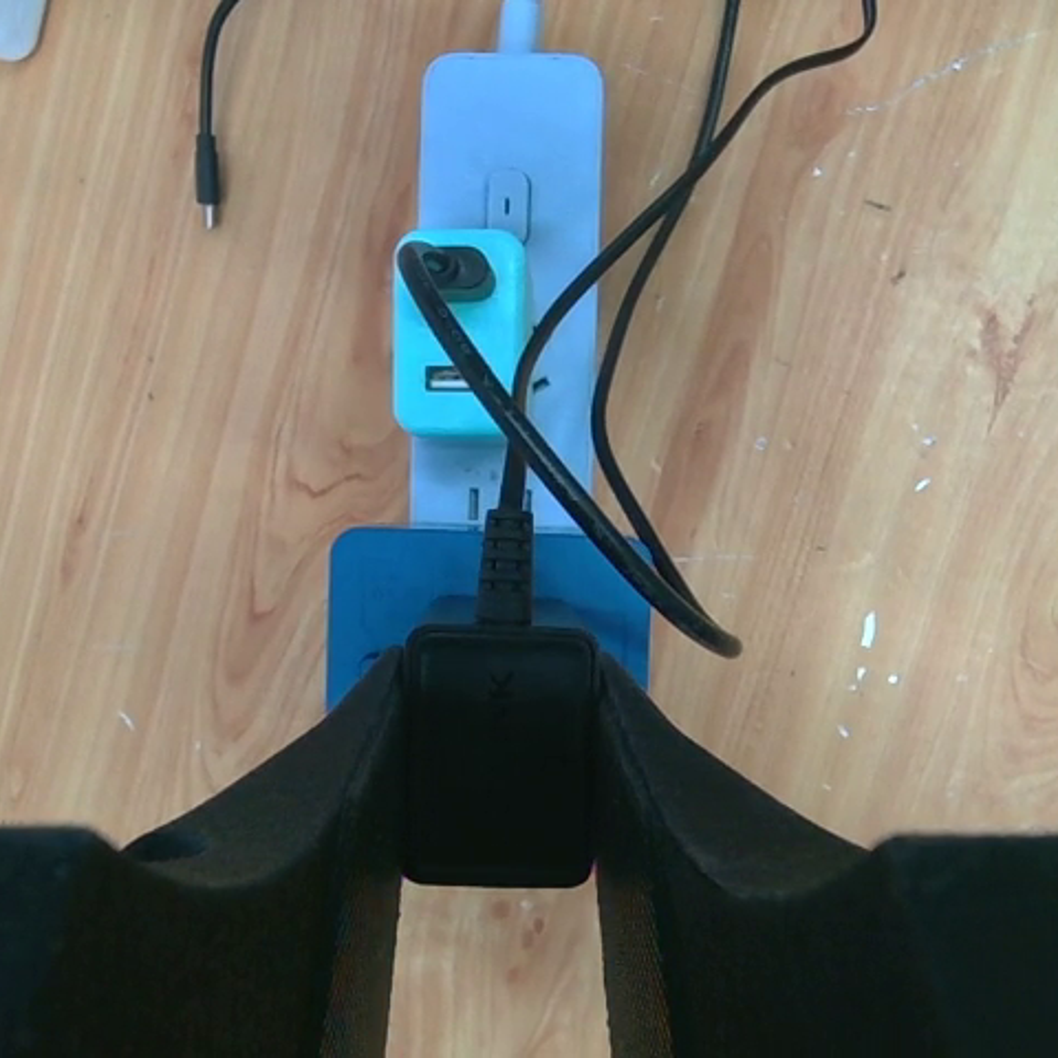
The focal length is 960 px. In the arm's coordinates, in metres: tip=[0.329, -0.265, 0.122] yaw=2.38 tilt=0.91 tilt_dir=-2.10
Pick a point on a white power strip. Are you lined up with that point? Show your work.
White power strip: pixel (514, 100)
Where the gripper would land if it went straight down: (503, 656)
Error right in the picture ≈ -0.023 m
Error up in the picture ≈ 0.124 m
Picture right, in the arm's axes = (cos(yaw), sin(yaw)) = (cos(2.38), sin(2.38)) = (-0.724, 0.690)
Picture up, in the arm's axes = (-sin(yaw), cos(yaw)) = (-0.690, -0.724)
Move = error right * picture right + error up * picture up = -0.023 * (-0.724, 0.690) + 0.124 * (-0.690, -0.724) = (-0.069, -0.106) m
New position = tip + move = (0.329, -0.265) + (-0.069, -0.106) = (0.260, -0.371) m
Length of the move = sqrt((-0.069)^2 + (-0.106)^2) = 0.126 m
Lined up (within 0.02 m)? 0.126 >= 0.02, so no
